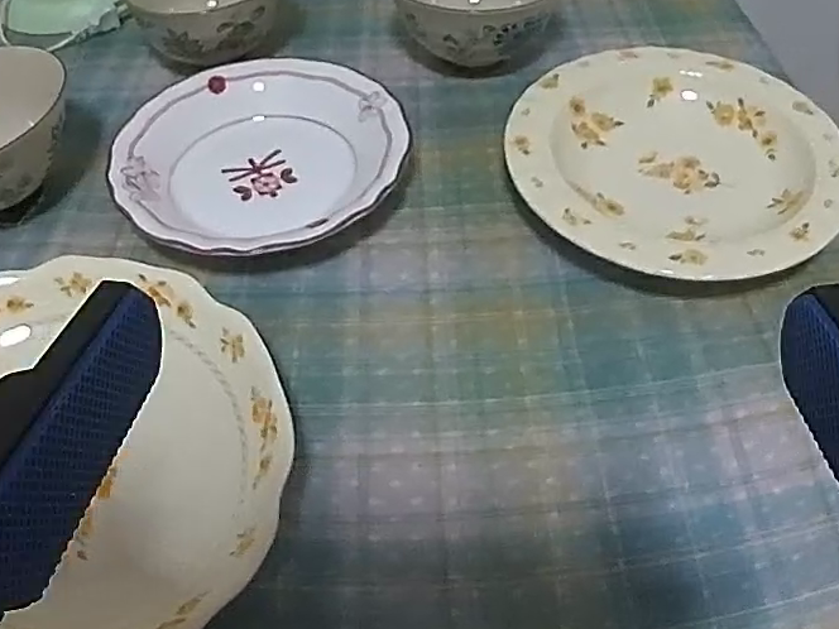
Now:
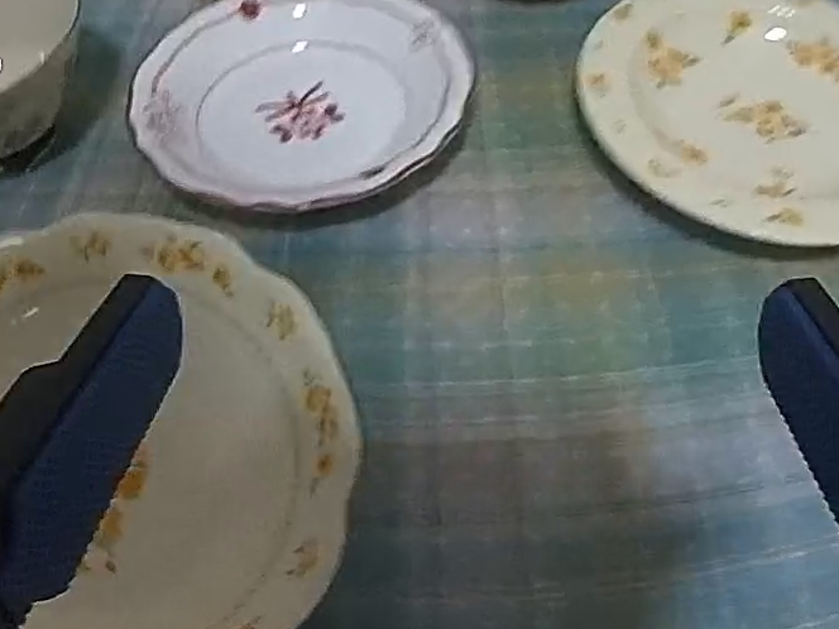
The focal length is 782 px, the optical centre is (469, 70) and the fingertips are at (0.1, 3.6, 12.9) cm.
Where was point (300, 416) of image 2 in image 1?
[247, 426]
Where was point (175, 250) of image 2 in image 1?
[144, 288]
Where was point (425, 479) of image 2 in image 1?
[357, 485]
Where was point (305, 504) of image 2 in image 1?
[247, 498]
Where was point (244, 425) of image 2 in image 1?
[197, 431]
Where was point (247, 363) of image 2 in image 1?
[202, 380]
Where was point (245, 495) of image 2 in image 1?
[195, 490]
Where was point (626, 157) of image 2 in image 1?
[543, 208]
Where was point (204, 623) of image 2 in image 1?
[155, 598]
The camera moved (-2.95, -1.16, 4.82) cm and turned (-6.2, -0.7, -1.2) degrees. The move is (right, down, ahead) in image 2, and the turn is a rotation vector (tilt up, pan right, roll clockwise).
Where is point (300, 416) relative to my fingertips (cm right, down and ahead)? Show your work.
Same point in image 1: (247, 426)
Lens distortion: too large to triangulate
Depth by eye: about 25.6 cm
Right of the camera: about -6.1 cm
Down from the camera: about 12.4 cm
From the fingertips = (right, down, depth) - fingertips = (-6.1, 12.4, 25.6) - (0.1, 3.6, 12.9) = (-6.2, 8.8, 12.7) cm
Would closing now pinch that exact spot? no
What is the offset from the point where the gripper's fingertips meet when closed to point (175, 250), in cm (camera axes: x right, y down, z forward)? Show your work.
Same point in image 1: (144, 288)
Lens distortion: too large to triangulate
Depth by eye: about 30.3 cm
Right of the camera: about -12.3 cm
Down from the camera: about 7.5 cm
From the fingertips = (right, down, depth) - fingertips = (-12.3, 7.5, 30.3) - (0.1, 3.6, 12.9) = (-12.4, 3.9, 17.4) cm
Would closing now pinch that exact spot? no
